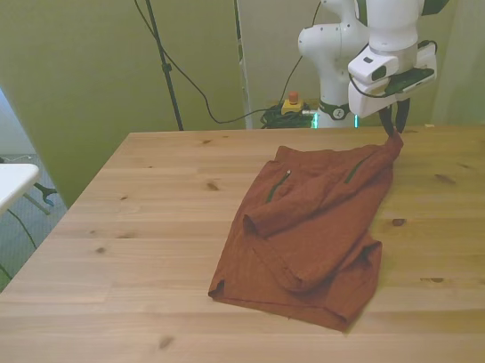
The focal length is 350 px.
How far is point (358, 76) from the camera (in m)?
0.643
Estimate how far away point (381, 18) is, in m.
0.584
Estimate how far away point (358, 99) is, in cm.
66.1
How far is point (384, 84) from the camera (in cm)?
67.6
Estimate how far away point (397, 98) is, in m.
0.707
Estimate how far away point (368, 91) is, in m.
0.663
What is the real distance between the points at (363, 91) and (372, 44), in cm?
8.5
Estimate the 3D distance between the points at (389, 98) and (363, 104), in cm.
6.3
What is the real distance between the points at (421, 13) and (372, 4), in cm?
14.2
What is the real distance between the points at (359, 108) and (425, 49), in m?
0.178
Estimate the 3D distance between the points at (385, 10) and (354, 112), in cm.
19.5
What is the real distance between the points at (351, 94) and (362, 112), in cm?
4.2
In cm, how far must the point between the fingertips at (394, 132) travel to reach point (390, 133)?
1.8
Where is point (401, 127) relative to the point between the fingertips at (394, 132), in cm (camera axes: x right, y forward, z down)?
1.1, -1.4, -0.9
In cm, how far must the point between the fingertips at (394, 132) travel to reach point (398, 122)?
2.7
